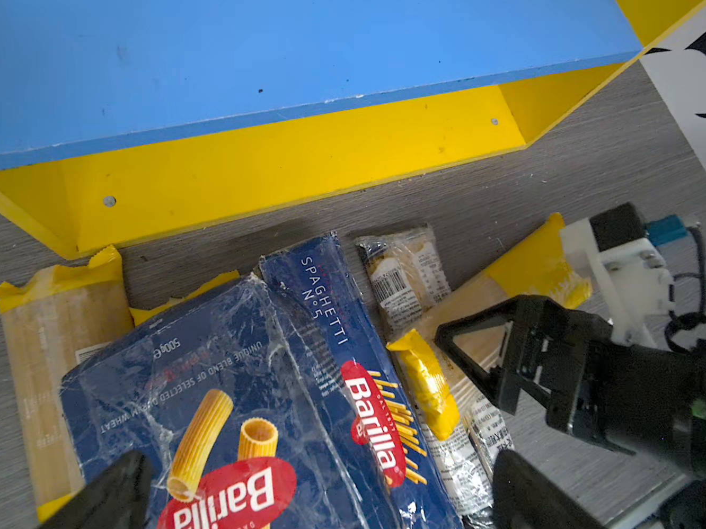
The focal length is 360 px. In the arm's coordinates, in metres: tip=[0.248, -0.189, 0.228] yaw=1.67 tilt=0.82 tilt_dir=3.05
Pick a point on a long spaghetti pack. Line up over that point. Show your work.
Long spaghetti pack: at (344, 351)
Going straight down, the gripper lands at: (272, 437)
Error right in the image ~ 0.056 m
Error up in the image ~ 0.049 m
Image right, in the arm's axes = (cos(yaw), sin(yaw)) = (cos(1.67), sin(1.67)) = (-0.099, 0.995)
Image up, in the arm's axes = (-sin(yaw), cos(yaw)) = (-0.995, -0.099)
Move = error right * image right + error up * image up = 0.056 * (-0.099, 0.995) + 0.049 * (-0.995, -0.099) = (-0.054, 0.051) m
Goal = tip + move = (0.248, -0.189) + (-0.054, 0.051) = (0.194, -0.138) m
Distance to move = sqrt((-0.054)**2 + 0.051**2) = 0.074 m
Lined up before moving (within 0.02 m)? 0.074 >= 0.02, so no
